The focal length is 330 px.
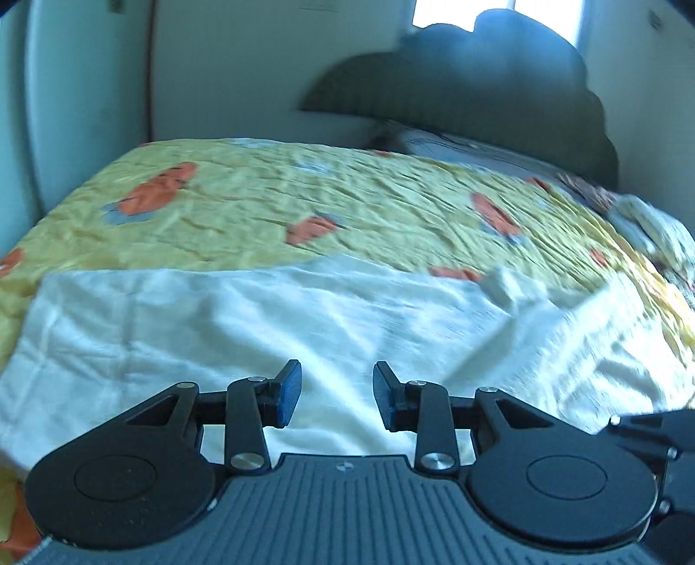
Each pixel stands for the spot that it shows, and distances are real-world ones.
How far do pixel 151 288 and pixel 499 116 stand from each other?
1.686 m

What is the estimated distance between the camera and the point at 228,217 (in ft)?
1.320

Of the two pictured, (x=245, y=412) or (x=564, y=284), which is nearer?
(x=245, y=412)

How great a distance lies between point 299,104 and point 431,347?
137.9cm

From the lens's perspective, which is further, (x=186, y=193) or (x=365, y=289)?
(x=186, y=193)

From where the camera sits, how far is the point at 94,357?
0.643ft

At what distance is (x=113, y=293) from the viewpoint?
0.226 metres

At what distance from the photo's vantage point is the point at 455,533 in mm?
40

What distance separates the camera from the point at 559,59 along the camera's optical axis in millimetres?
1084

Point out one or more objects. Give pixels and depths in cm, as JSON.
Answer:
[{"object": "yellow bedspread", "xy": [260, 204], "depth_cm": 44.5}]

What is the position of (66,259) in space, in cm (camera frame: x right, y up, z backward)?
(-32.6, 3.9, -27.7)

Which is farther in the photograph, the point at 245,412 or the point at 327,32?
the point at 327,32

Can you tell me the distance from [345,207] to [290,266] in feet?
0.653

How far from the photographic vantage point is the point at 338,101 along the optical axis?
1.269 metres

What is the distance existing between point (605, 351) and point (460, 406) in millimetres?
351

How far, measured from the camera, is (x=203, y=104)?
1220 millimetres

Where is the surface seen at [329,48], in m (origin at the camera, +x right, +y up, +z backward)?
(-0.057, 1.063, -1.126)

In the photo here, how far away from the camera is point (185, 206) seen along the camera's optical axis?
409 mm
